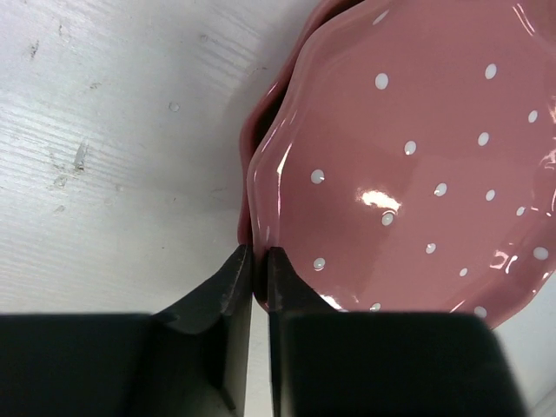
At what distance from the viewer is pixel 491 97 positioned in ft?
0.520

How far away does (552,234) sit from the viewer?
19.9 centimetres

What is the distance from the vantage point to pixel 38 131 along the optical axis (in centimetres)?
13.1

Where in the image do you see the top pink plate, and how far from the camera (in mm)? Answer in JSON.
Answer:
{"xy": [408, 156], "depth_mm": 160}

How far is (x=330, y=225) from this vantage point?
16.3 cm

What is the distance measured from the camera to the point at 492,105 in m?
0.160

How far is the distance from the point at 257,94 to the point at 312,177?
43 millimetres

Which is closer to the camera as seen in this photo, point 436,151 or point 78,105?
point 78,105

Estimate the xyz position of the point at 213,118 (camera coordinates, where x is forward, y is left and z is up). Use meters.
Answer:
(0.147, 0.027, 0.041)

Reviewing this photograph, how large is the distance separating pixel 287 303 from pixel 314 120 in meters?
0.086

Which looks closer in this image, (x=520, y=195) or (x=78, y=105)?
(x=78, y=105)

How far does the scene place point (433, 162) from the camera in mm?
164

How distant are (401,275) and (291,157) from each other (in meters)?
0.095

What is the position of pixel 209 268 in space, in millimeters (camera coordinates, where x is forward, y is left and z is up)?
(182, 35, -29)

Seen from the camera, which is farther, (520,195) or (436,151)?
(520,195)

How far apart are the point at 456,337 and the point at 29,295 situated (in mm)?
189

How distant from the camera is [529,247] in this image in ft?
0.662

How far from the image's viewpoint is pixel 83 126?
5.29 inches
